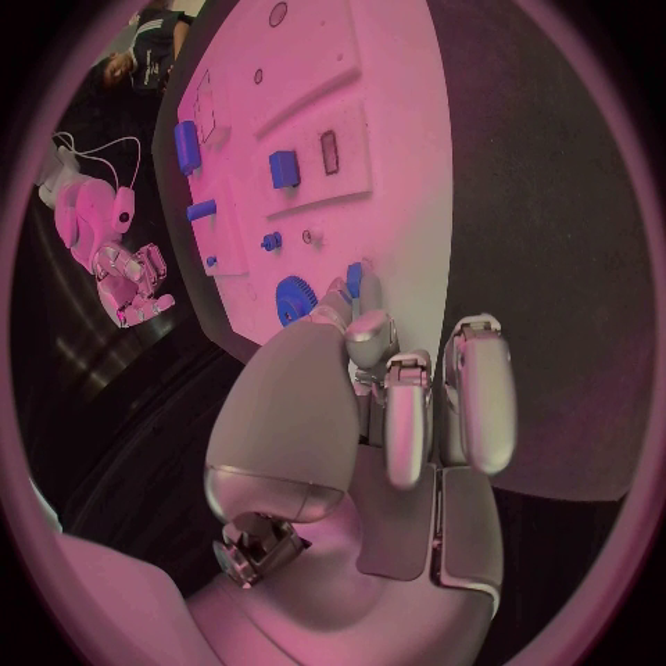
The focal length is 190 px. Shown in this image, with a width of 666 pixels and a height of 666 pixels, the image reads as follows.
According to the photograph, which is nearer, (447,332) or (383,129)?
(383,129)

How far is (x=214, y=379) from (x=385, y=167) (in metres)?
0.935

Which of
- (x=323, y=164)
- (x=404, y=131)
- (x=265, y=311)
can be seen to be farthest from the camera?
(x=265, y=311)

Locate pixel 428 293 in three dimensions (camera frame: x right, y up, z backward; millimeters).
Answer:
(65, 23, -123)

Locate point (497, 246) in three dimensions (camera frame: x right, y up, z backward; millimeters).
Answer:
(98, 43, -85)

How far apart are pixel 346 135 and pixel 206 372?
3.326ft

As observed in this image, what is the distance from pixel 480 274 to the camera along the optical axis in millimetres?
98

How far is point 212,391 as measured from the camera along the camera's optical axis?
27.65 inches

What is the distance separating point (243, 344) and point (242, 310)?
0.303 feet

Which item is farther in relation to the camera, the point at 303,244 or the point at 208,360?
the point at 208,360

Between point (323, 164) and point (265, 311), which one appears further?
point (265, 311)

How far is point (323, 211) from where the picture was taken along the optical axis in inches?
5.54

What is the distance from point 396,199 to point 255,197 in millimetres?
147

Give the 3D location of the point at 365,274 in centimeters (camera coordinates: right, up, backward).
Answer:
(2.0, 3.4, -12.9)

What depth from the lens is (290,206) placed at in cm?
14.6

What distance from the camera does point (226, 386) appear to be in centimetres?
72.9

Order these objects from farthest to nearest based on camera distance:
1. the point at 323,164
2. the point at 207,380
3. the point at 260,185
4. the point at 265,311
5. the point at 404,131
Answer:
the point at 207,380 → the point at 265,311 → the point at 260,185 → the point at 323,164 → the point at 404,131

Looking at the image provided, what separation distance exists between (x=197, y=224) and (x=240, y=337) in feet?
0.646

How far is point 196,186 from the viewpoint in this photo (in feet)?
0.739

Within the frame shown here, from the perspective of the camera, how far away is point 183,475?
434mm

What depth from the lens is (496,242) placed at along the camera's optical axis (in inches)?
3.35

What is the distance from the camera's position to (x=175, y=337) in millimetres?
913

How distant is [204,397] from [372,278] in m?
0.858
